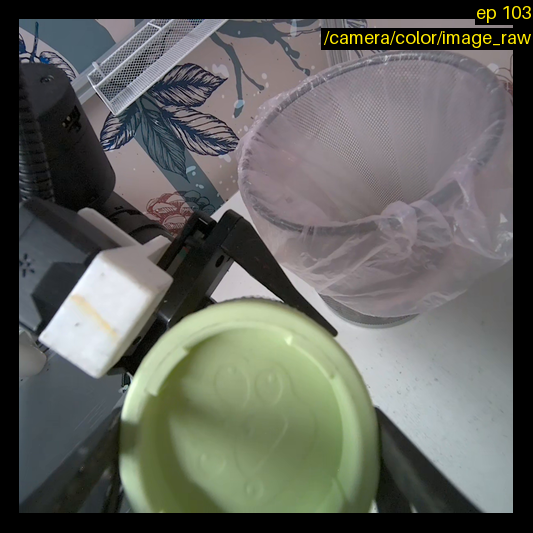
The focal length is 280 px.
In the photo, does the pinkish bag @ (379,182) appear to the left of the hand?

no

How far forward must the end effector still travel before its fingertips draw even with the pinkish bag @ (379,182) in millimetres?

About 375 mm.

